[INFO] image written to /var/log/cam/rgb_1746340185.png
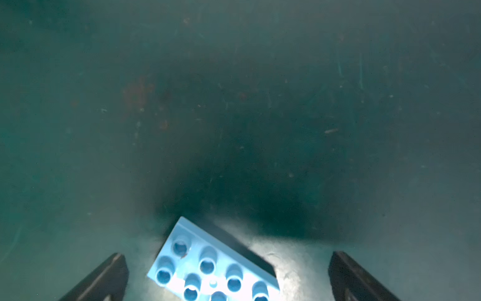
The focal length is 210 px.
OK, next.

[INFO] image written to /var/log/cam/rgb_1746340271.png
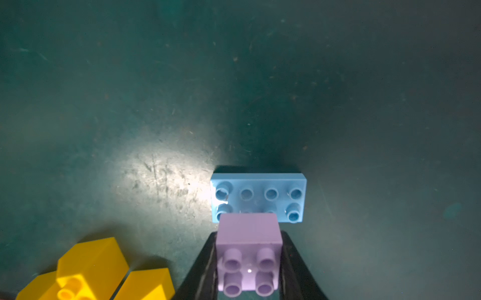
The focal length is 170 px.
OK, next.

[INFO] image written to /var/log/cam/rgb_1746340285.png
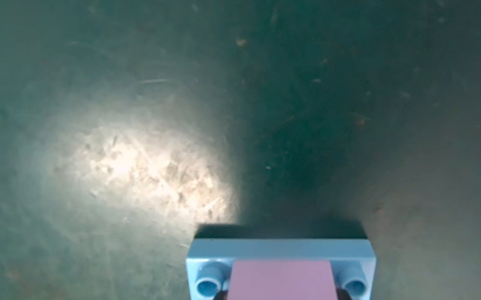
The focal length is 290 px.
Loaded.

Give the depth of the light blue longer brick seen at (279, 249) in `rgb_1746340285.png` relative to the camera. 9.6 cm
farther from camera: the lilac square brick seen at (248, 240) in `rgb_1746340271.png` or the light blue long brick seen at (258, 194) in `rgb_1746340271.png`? the light blue long brick
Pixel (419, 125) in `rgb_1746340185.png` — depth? 11.9 cm
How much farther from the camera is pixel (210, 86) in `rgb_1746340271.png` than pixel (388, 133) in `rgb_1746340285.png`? 2.2 cm
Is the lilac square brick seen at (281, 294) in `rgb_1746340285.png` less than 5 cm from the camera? no
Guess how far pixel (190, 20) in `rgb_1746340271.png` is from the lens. 9.3 cm
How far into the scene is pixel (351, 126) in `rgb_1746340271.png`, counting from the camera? 11.1 cm
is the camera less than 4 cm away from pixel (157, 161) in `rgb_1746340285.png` no
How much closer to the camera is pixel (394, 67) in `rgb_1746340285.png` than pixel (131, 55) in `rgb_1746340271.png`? 2.3 cm
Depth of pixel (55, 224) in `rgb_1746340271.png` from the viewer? 12.7 cm
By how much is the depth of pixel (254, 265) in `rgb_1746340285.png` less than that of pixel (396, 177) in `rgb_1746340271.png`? 3.0 cm
